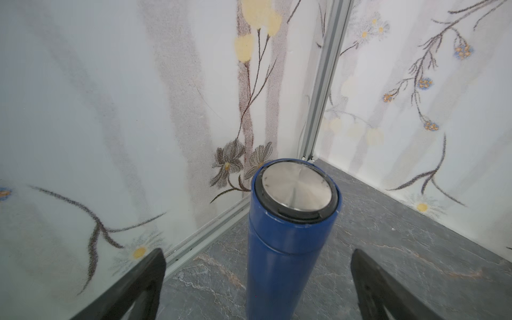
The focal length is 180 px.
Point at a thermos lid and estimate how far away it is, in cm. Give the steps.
Pixel: (296, 191)
Edges: (256, 179), (337, 203)
Size in the image = √((337 - 256)² + (203 - 179)²) = 84 px
Actual size ≈ 5.6 cm
Depth = focal length · actual size / size in the image = 180 · 5.6 / 84 = 12.0 cm
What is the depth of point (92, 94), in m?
0.179
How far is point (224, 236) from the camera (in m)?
0.314
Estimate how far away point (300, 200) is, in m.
0.115
